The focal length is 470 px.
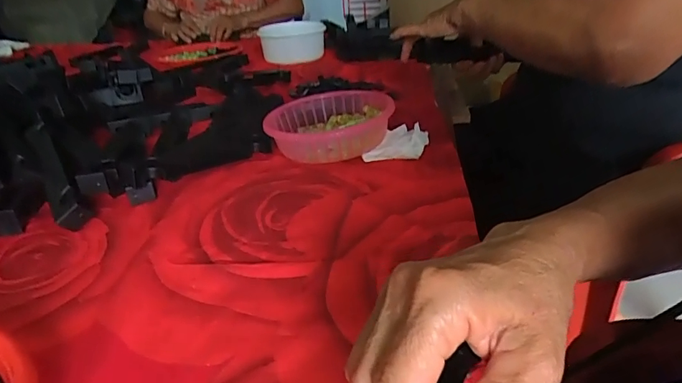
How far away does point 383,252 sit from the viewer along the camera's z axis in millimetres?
413

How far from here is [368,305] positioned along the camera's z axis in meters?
0.367

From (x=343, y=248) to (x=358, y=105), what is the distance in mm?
318

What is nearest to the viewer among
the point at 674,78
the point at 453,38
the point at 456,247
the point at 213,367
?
the point at 213,367

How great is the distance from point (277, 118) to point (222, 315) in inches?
13.50

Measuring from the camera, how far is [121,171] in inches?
20.49

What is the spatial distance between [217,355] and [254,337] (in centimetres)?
2.8

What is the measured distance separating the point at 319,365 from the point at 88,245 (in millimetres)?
282

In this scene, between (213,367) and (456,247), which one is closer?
(213,367)

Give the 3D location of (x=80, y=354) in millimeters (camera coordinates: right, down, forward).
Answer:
(-184, 115, 331)

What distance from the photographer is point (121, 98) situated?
79.1 cm

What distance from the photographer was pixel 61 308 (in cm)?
37.5

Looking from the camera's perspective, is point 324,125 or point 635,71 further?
point 324,125

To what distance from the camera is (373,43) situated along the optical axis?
1.035 meters

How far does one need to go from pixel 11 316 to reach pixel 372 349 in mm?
323

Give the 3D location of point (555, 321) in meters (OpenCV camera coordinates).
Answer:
(0.093, 0.056, 0.203)

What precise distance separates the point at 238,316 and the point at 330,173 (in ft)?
0.798

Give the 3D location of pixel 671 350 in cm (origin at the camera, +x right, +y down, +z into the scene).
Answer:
(23.2, 11.2, 32.9)

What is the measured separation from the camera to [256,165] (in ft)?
1.963

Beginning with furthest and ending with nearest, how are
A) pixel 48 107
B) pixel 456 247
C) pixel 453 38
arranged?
pixel 453 38 > pixel 48 107 > pixel 456 247

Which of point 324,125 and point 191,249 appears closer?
point 191,249

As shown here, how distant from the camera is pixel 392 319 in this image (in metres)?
0.207

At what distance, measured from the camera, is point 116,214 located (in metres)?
0.514
